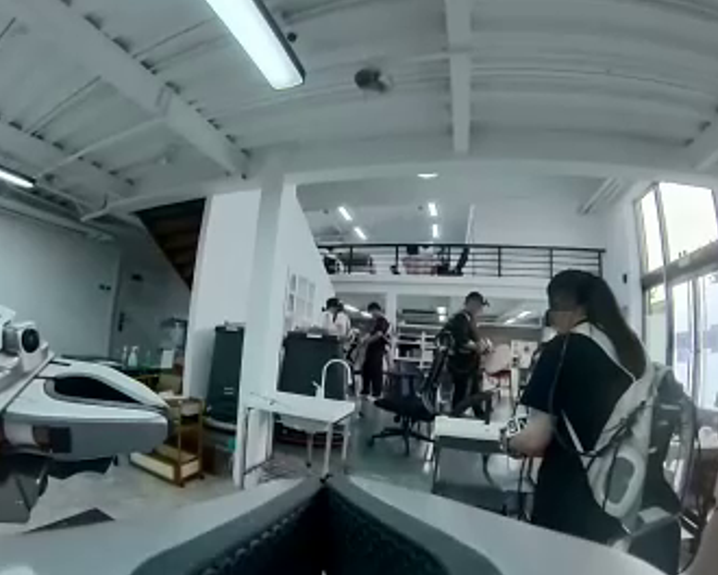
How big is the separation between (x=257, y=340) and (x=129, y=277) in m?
3.42

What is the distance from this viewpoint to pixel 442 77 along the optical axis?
1904 millimetres

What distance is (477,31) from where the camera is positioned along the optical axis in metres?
1.53

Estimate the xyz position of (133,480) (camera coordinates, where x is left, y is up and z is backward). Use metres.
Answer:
(1.804, -1.531, -2.021)

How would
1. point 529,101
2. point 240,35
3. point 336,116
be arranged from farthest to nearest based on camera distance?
point 336,116, point 529,101, point 240,35

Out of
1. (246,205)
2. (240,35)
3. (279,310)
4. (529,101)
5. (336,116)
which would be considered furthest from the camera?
(246,205)

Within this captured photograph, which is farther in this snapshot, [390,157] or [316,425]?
[390,157]

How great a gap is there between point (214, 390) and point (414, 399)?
1.96 meters

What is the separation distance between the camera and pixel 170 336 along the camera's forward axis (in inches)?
157.58

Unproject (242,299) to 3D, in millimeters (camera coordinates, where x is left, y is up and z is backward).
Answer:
(1281, -119, -3485)

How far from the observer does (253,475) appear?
90.32 inches

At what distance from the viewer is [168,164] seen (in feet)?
10.00

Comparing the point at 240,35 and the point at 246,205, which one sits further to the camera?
the point at 246,205

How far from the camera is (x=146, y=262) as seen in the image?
4609 millimetres

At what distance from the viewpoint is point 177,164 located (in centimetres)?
304.9

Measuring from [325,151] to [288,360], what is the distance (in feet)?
6.06

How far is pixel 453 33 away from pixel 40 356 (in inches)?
74.78

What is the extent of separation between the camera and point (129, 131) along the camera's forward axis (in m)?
2.09

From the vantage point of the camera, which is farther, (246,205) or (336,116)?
(246,205)

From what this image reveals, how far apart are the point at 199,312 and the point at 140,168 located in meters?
1.75

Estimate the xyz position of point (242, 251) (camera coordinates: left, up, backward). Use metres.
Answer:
(1.281, 0.414, -3.508)

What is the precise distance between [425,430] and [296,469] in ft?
4.36

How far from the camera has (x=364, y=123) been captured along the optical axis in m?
2.44
